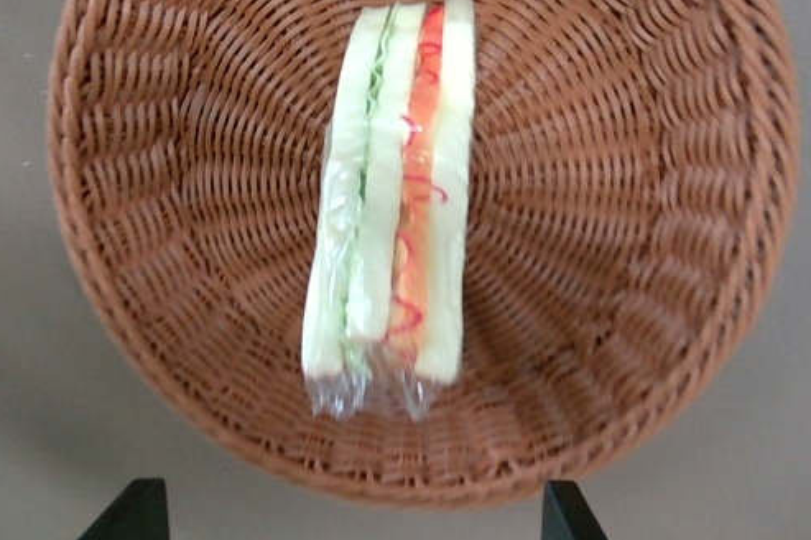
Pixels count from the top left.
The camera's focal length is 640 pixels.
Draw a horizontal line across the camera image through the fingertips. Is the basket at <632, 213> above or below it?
above
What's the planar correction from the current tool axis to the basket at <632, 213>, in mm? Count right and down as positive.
(112, -64)
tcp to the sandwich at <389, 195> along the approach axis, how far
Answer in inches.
2
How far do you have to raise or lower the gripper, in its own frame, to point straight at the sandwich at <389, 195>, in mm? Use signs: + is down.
-73
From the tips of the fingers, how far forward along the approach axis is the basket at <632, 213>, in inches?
5
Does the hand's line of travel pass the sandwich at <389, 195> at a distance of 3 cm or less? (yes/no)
no
